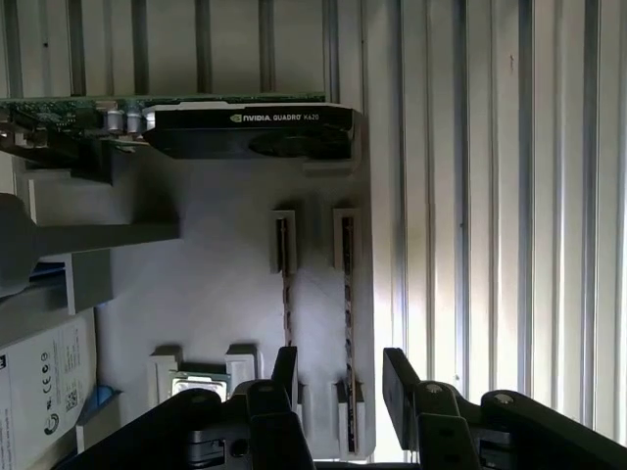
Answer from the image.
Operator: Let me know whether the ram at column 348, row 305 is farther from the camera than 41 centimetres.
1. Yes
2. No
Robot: 2
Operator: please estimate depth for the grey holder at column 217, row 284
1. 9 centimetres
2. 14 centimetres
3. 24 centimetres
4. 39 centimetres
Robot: 3
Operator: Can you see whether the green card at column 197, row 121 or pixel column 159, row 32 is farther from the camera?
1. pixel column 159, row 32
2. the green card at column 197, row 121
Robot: 1
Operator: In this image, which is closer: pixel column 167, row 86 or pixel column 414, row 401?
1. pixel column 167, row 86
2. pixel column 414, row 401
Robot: 2
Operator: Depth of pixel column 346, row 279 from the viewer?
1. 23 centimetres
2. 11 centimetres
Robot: 1
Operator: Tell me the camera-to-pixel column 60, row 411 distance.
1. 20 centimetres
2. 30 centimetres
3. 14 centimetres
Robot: 1
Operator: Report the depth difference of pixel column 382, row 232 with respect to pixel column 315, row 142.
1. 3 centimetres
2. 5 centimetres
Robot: 2
